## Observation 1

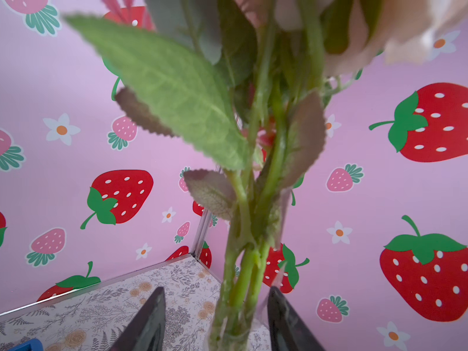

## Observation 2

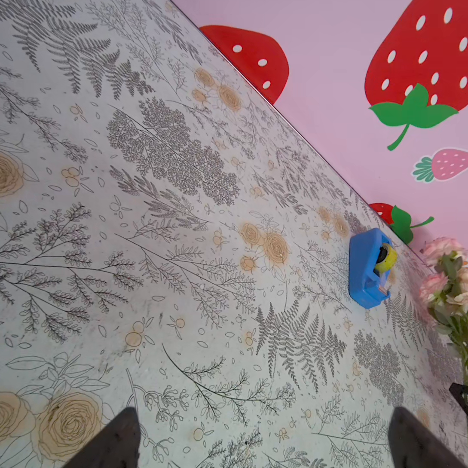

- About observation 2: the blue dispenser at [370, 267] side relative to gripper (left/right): Right.
